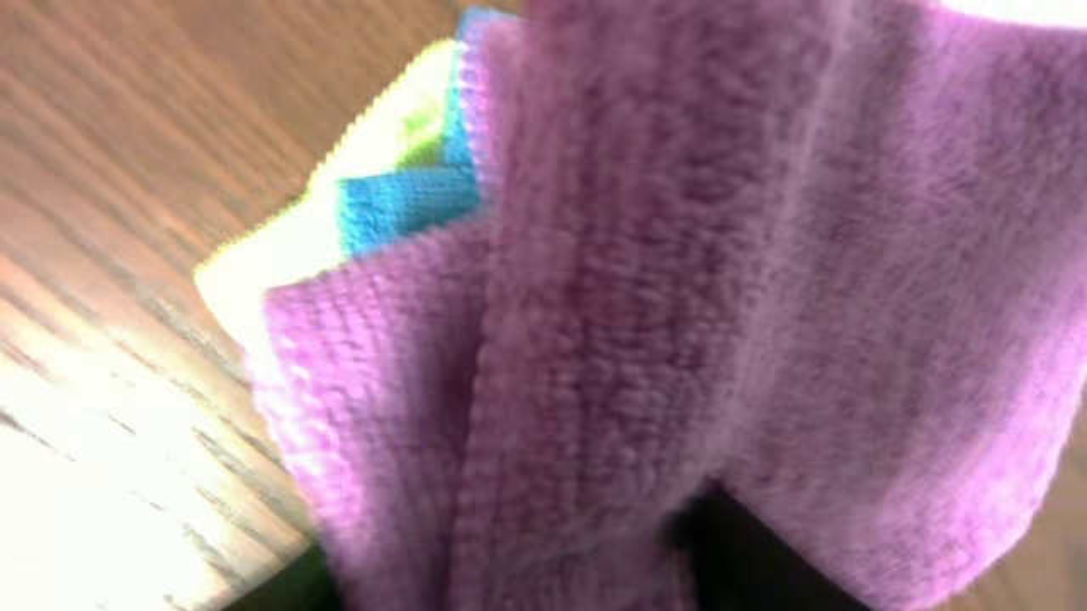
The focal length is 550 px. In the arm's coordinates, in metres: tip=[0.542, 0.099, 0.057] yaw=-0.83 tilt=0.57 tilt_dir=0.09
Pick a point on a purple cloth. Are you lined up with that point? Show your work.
Purple cloth: pixel (836, 297)
Spot straight below the gripper: (542, 501)
Gap right in the picture ≈ 0.064 m
Gap up in the picture ≈ 0.035 m
Picture right, in the arm's axes = (cos(yaw), sin(yaw)) = (cos(-0.83), sin(-0.83)) = (0.675, -0.738)
Picture up, in the arm's axes = (-sin(yaw), cos(yaw)) = (0.738, 0.675)
Move = gap right × picture right + gap up × picture up = 0.064 × (0.675, -0.738) + 0.035 × (0.738, 0.675) = (0.069, -0.024) m
Target = tip + move = (0.542, 0.099) + (0.069, -0.024) = (0.611, 0.075) m
Length of the move = √(0.069² + (-0.024)²) = 0.073 m
Lined up (within 0.02 m)? 0.073 ≥ 0.02, so no
